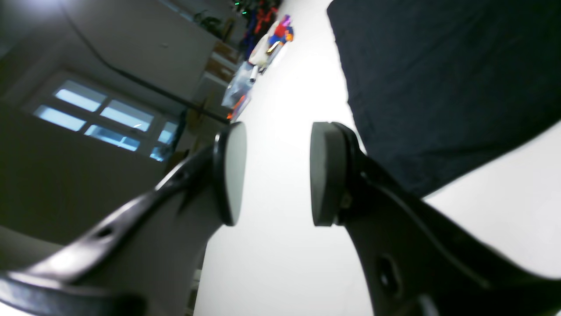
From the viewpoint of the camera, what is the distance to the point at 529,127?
147mm

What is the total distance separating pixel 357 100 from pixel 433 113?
4.45 inches

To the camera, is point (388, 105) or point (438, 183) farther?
point (388, 105)

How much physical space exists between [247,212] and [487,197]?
0.438 metres

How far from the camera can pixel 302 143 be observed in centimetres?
40.9

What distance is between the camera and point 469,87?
0.618ft

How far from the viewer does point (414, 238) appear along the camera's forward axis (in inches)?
2.38

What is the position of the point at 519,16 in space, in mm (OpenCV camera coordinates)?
(174, -107, 172)

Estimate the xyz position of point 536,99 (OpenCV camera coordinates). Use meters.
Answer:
(0.160, -0.039, 0.148)

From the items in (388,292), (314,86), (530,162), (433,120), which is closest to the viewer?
(388,292)

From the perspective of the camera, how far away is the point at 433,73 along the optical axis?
0.223 m

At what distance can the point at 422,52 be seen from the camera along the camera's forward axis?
0.242 metres

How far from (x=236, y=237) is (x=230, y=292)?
11.3cm

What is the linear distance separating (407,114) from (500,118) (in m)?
0.077

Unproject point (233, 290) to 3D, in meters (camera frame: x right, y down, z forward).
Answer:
(-0.098, 0.247, 0.452)

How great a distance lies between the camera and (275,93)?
0.631 m

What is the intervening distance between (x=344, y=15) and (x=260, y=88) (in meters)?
0.422

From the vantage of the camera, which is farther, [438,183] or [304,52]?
[304,52]

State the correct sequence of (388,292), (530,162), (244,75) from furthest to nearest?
(244,75) > (530,162) > (388,292)

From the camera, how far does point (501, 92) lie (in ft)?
0.548

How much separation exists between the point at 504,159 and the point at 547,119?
31 millimetres

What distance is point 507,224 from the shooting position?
0.464 feet

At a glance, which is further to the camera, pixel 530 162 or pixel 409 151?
pixel 409 151
